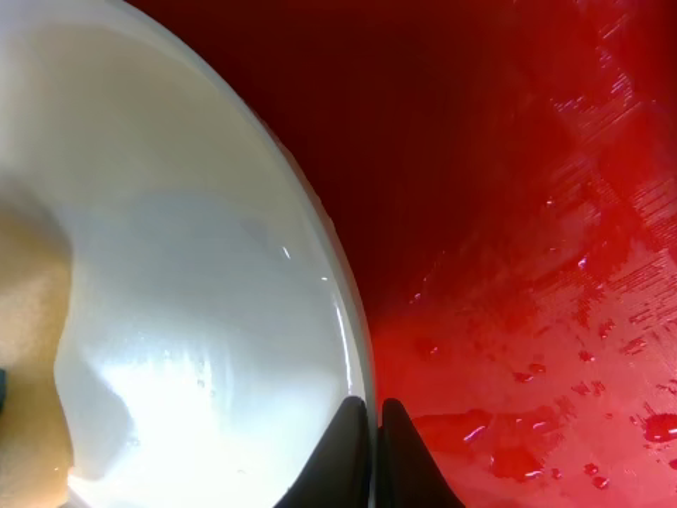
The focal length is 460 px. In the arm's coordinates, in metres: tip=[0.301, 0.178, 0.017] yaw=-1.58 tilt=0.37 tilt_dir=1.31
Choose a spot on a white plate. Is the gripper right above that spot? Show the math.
White plate: pixel (95, 136)
Where the gripper would land: (403, 363)
Offset right in the image ≈ -0.087 m
Offset up in the image ≈ 0.053 m
Image right, in the arm's axes = (cos(yaw), sin(yaw)) = (cos(-1.58), sin(-1.58)) = (-0.009, -1.000)
Image up, in the arm's axes = (-sin(yaw), cos(yaw)) = (1.000, -0.009)
Move = offset right · image right + offset up · image up = -0.087 · (-0.009, -1.000) + 0.053 · (1.000, -0.009) = (0.054, 0.087) m
Target = tip + move = (0.301, 0.178) + (0.054, 0.087) = (0.355, 0.265) m
Distance to move = √(0.054² + 0.087²) = 0.102 m
Lined up (within 0.02 m)? 0.102 ≥ 0.02, so no
